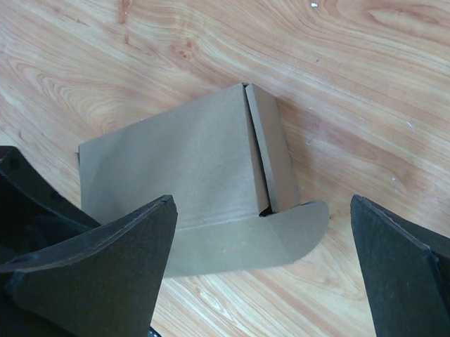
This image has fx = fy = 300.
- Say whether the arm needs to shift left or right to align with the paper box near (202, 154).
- The paper box? left.
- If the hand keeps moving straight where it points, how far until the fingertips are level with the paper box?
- That'd be 5.9 centimetres.
